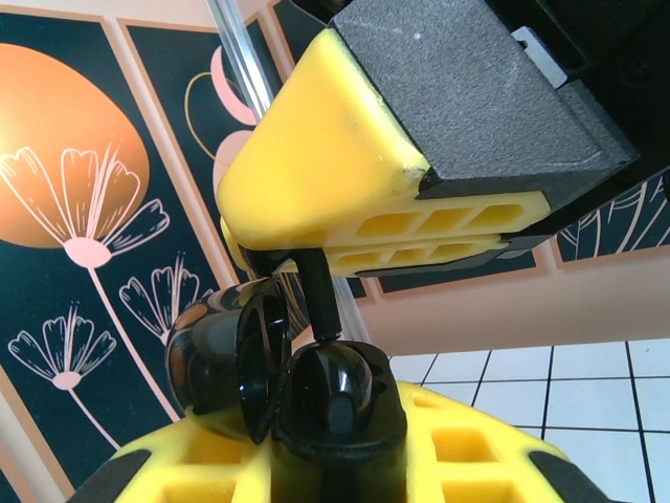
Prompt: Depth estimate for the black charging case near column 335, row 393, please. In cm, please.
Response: 7.1 centimeters

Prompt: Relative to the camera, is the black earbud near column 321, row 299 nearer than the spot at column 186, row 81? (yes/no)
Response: yes

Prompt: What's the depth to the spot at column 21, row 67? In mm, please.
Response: 521 millimeters

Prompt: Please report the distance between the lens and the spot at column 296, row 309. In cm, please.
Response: 83.8 centimeters

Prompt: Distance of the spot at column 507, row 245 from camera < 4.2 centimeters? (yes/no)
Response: no

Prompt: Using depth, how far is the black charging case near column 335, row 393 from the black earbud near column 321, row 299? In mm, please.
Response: 22 millimeters

